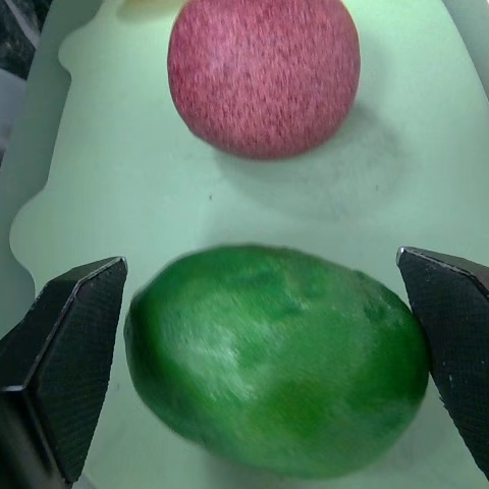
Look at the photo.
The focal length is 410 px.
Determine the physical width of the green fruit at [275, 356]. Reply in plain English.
It's about 0.042m across.

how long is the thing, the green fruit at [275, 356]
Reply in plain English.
Maybe 0.061m.

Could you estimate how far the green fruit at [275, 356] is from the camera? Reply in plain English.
Around 0.071m.

